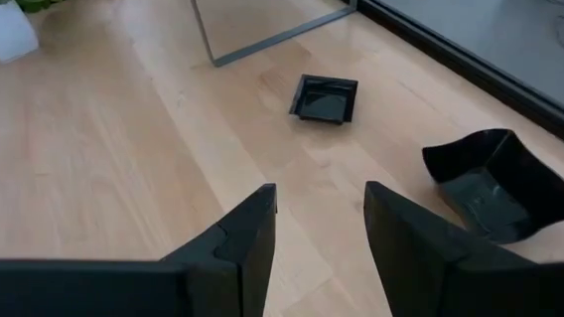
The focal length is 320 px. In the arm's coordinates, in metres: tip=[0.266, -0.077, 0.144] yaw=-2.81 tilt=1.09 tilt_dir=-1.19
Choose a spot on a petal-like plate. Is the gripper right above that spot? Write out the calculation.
Petal-like plate: at (503, 193)
Where the gripper would land: (323, 310)
Gap right in the picture: about 0.159 m
Gap up in the picture: about 0.087 m
Picture right, in the arm's axes = (cos(yaw), sin(yaw)) = (cos(-2.81), sin(-2.81)) = (-0.946, -0.326)
Picture up, in the arm's axes = (-sin(yaw), cos(yaw)) = (0.326, -0.946)
Move = gap right * picture right + gap up * picture up = 0.159 * (-0.946, -0.326) + 0.087 * (0.326, -0.946) = (-0.122, -0.134) m
New position = tip + move = (0.266, -0.077) + (-0.122, -0.134) = (0.144, -0.211) m
Length of the move = sqrt((-0.122)^2 + (-0.134)^2) = 0.181 m
Lined up (within 0.02 m)? 0.181 >= 0.02, so no
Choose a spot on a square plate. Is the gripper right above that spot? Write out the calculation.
Square plate: at (325, 99)
Where the gripper would land: (323, 310)
Gap right in the picture: about 0.017 m
Gap up in the picture: about 0.200 m
Picture right, in the arm's axes = (cos(yaw), sin(yaw)) = (cos(-2.81), sin(-2.81)) = (-0.946, -0.326)
Picture up, in the arm's axes = (-sin(yaw), cos(yaw)) = (0.326, -0.946)
Move = gap right * picture right + gap up * picture up = 0.017 * (-0.946, -0.326) + 0.200 * (0.326, -0.946) = (0.049, -0.195) m
New position = tip + move = (0.266, -0.077) + (0.049, -0.195) = (0.315, -0.272) m
Length of the move = sqrt(0.049^2 + (-0.195)^2) = 0.201 m
Lined up (within 0.02 m)? 0.201 >= 0.02, so no
